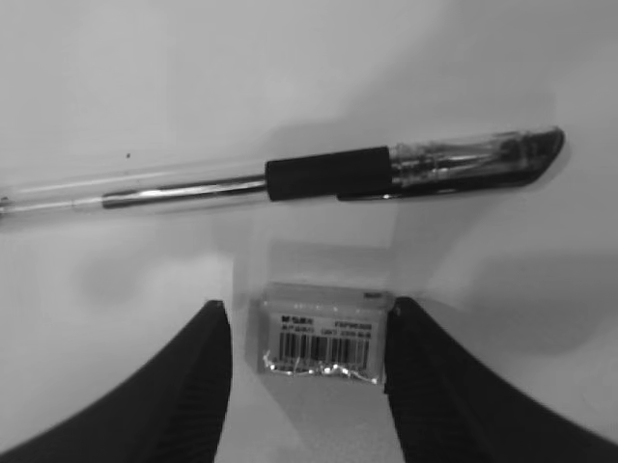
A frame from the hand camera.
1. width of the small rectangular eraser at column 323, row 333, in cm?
2.2 cm.
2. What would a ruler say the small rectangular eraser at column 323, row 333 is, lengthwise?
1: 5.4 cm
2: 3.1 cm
2
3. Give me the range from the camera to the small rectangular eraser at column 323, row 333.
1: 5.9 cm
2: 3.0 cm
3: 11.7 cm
3
